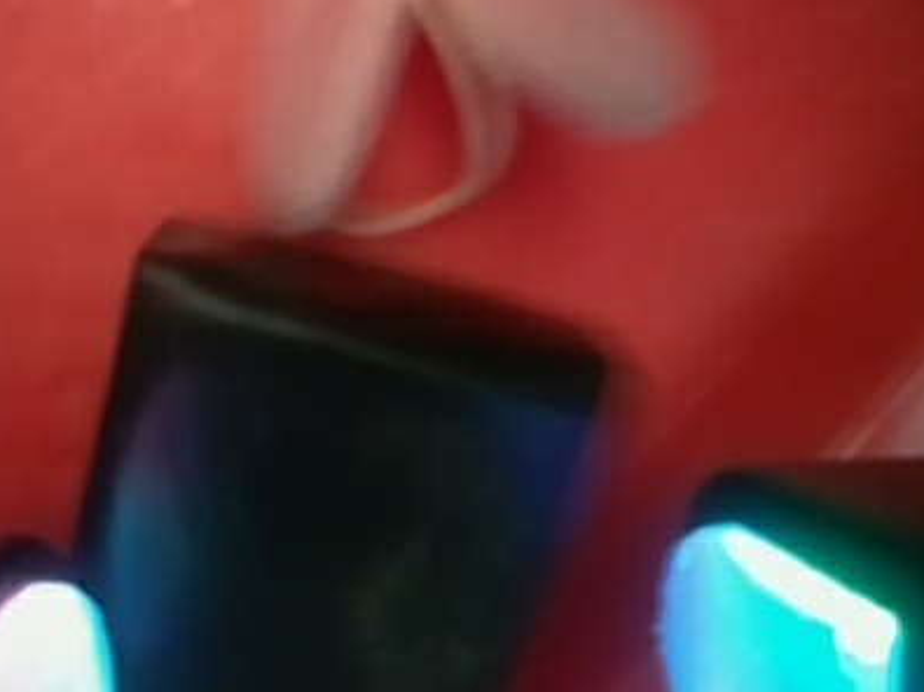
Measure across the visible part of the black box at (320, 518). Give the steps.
Real span ~ 4.2 cm
Opposite edges: (93, 468), (554, 571)
Apparent span = sqrt((554 - 93)**2 + (571 - 468)**2) = 472 px
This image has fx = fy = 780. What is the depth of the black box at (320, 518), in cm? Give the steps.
Depth = focal length * real span / apparent span = 780 * 4.2 / 472 = 6.9 cm
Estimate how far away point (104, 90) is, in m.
0.081
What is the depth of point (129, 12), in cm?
8.1
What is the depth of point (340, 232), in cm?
8.6
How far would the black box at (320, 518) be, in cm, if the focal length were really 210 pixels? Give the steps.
Depth = focal length * real span / apparent span = 210 * 4.2 / 472 = 1.9 cm
